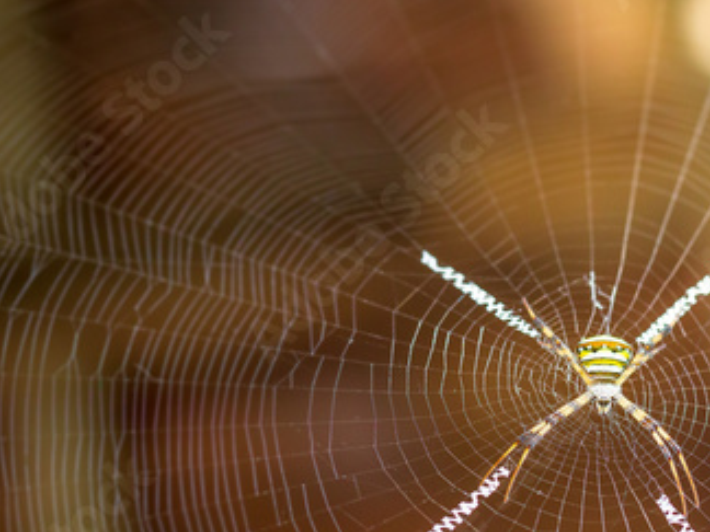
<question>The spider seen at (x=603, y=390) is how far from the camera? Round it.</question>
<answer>0.23 m.</answer>
